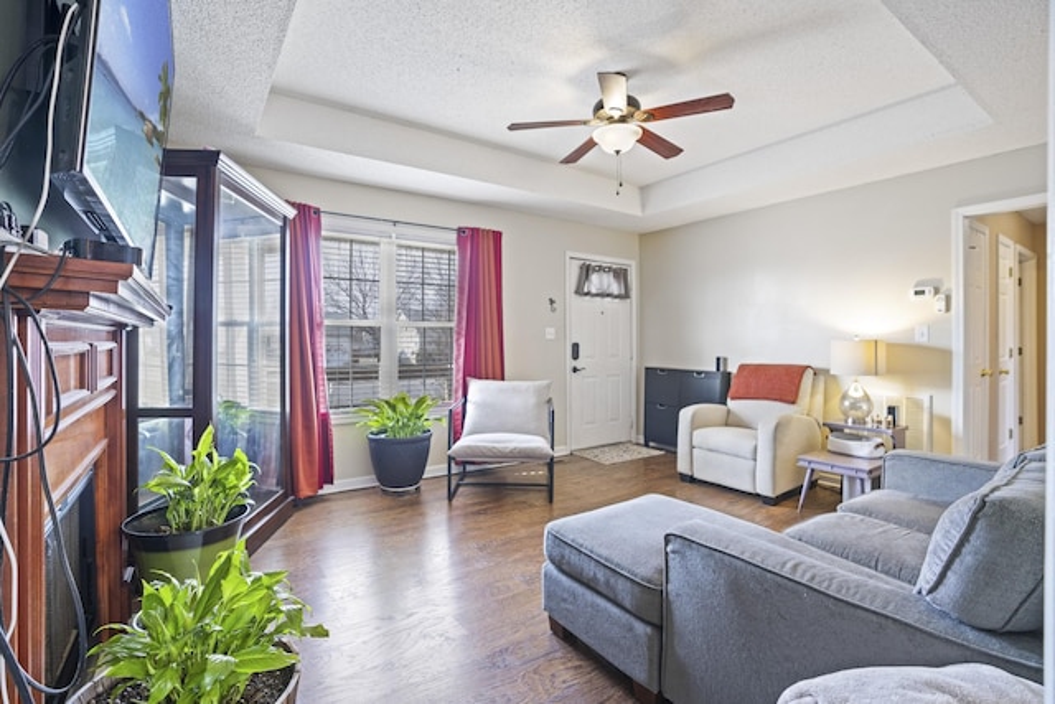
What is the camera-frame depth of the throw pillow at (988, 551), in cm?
101.6
